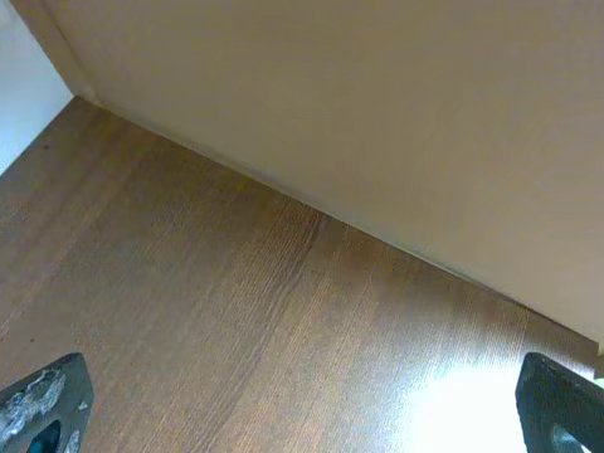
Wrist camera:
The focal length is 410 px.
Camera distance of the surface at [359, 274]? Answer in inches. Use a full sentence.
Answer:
Relative to the camera, the surface at [359, 274] sits at a depth of 20.7 inches.
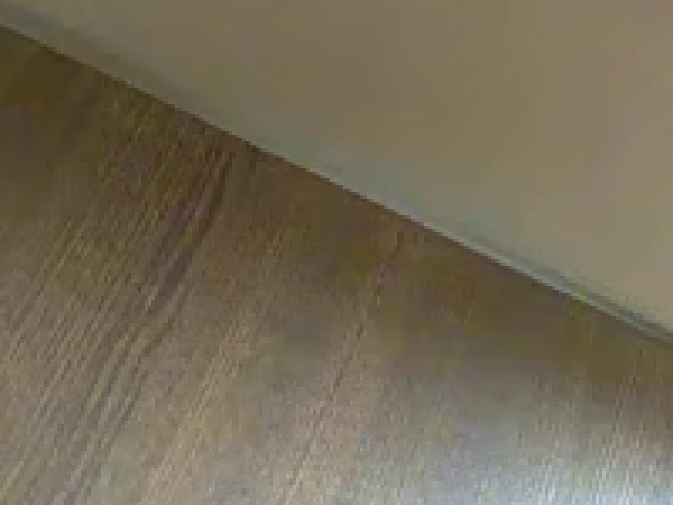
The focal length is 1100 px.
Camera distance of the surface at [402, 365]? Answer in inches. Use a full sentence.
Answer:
Relative to the camera, the surface at [402, 365] sits at a depth of 21.0 inches.
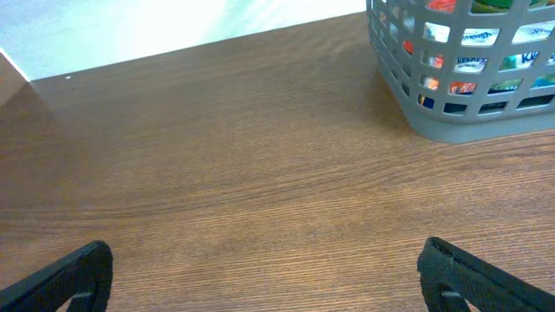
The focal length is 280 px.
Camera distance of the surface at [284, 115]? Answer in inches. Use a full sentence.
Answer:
Relative to the camera, the surface at [284, 115] sits at a depth of 14.6 inches.
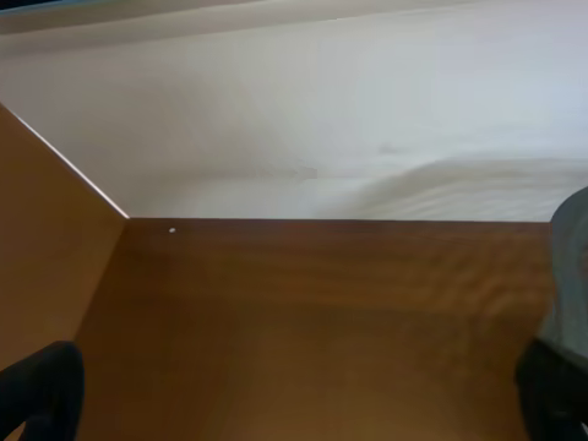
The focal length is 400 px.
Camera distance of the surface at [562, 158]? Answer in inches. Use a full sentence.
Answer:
Relative to the camera, the surface at [562, 158] sits at a depth of 18.5 inches.
